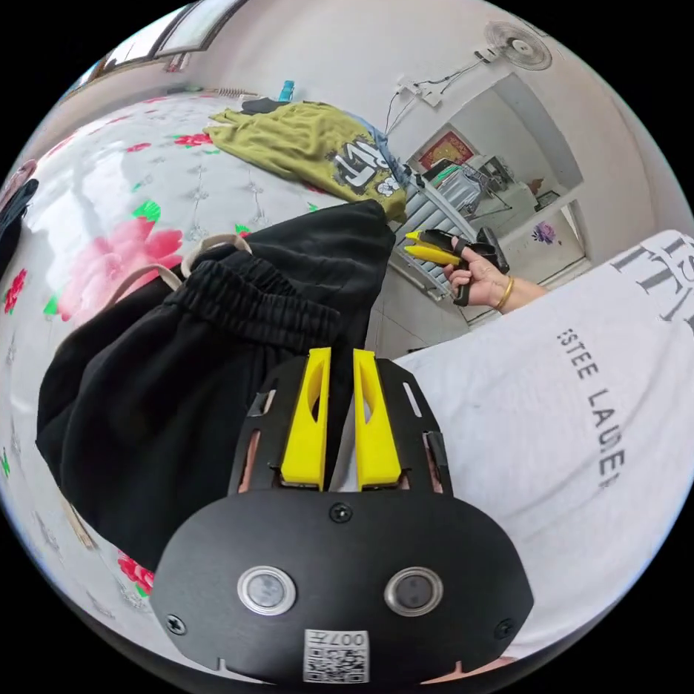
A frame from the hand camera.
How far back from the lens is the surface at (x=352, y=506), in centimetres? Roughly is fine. About 5 centimetres.
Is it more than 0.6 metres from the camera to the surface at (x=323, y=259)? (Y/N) N.
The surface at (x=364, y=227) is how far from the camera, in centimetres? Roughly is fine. About 37 centimetres.
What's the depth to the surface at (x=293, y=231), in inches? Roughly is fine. About 11 inches.
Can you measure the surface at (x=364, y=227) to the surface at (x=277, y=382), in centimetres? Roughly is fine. About 38 centimetres.
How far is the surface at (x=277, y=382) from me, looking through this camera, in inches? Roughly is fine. About 4 inches.
